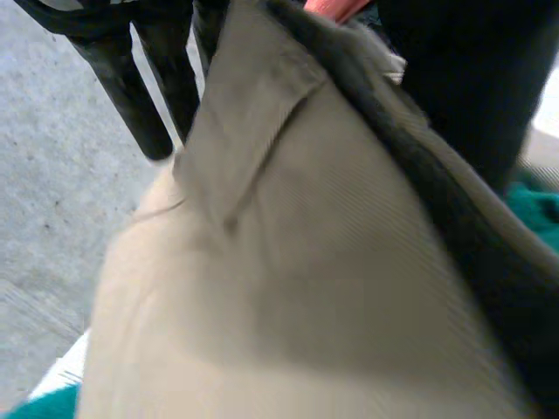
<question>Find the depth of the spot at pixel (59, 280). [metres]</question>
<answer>0.528m</answer>
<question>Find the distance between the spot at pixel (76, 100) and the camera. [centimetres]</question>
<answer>58.7cm</answer>
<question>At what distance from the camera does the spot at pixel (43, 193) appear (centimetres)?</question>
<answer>53.3cm</answer>
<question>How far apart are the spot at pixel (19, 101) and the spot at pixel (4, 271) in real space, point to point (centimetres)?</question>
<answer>26.4cm</answer>
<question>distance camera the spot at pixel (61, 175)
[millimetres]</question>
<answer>554mm</answer>
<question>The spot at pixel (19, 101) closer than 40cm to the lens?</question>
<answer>No</answer>
